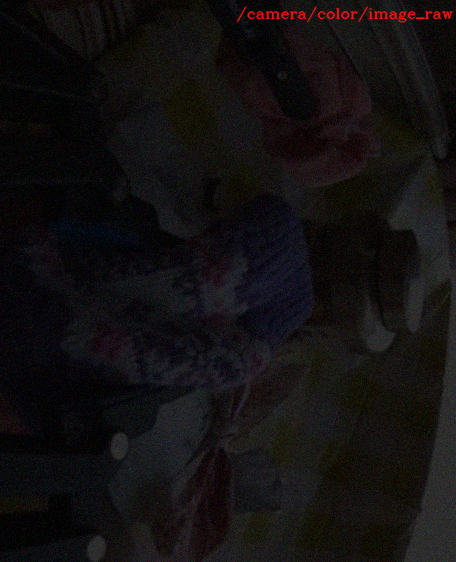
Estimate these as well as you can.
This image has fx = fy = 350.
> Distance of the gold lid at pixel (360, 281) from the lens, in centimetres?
About 27 centimeters
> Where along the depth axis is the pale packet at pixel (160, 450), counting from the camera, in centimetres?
About 18 centimeters
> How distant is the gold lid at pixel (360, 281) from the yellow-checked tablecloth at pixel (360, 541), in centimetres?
About 41 centimeters
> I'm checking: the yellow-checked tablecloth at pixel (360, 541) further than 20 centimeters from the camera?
Yes
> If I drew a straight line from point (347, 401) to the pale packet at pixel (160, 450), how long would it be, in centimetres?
About 39 centimeters
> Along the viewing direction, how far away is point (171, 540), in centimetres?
About 16 centimeters
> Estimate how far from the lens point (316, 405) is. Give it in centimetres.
About 47 centimeters
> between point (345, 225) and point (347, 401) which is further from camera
Point (347, 401)
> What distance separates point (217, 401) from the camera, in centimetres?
About 24 centimeters
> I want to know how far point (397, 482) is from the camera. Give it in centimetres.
About 43 centimeters
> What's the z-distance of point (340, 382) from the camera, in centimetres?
About 49 centimeters
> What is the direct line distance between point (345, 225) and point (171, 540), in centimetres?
About 27 centimeters
